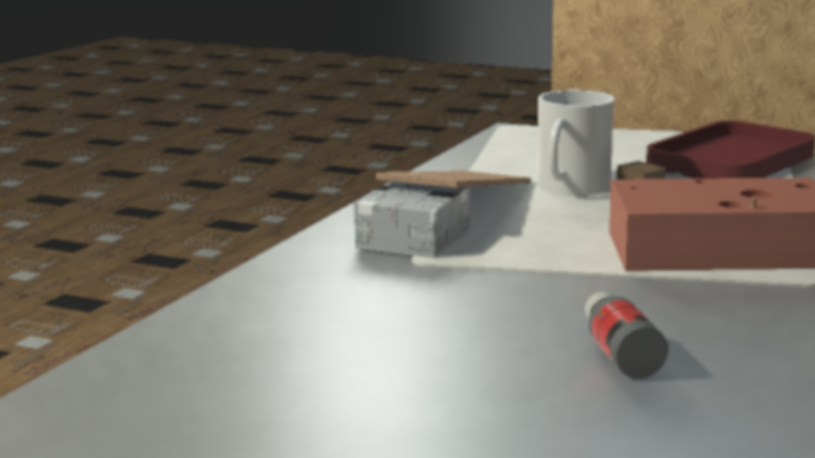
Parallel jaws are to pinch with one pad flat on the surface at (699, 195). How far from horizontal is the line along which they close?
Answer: 90°
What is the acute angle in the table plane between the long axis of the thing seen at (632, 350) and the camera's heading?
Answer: 10°
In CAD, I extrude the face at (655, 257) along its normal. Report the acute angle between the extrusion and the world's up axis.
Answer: 90°
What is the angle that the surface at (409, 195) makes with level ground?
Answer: 0°
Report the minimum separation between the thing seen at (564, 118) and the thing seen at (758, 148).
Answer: 7.9cm
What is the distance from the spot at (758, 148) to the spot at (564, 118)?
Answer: 34.1cm
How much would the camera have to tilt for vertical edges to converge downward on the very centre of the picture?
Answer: 72°
